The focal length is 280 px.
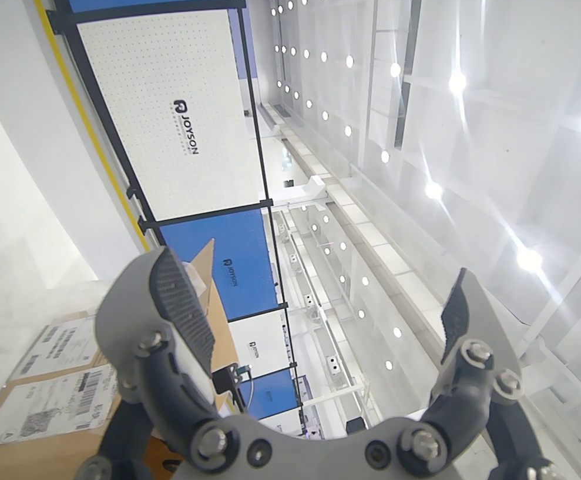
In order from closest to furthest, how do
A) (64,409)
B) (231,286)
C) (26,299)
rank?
(64,409) < (26,299) < (231,286)

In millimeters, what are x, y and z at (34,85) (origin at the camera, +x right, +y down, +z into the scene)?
(-1330, -799, 1514)

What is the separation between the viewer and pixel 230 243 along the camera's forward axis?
289.4cm

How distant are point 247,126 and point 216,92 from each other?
32.5 centimetres

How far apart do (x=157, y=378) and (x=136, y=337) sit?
15 millimetres

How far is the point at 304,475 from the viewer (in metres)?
0.05

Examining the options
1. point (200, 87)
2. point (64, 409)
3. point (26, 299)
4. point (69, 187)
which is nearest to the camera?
point (64, 409)

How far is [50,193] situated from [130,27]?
1152mm

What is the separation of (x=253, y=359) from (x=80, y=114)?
3.45 metres

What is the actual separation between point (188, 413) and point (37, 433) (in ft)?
1.03

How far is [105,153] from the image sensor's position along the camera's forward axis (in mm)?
2181

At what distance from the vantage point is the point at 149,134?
7.235 ft

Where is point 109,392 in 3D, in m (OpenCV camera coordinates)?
(-0.183, 0.153, 0.283)

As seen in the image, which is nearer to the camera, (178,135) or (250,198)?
(178,135)

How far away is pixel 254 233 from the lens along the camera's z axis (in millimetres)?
2896

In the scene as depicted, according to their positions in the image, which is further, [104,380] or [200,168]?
[200,168]

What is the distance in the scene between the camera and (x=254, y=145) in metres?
2.43

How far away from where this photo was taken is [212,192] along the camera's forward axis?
8.440ft

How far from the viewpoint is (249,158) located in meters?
2.48

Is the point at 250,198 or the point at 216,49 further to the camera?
the point at 250,198

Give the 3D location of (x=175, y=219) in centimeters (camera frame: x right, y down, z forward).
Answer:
(-103.4, -18.8, 263.6)

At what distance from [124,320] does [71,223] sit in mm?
1932

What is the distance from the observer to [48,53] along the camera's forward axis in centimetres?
167.6
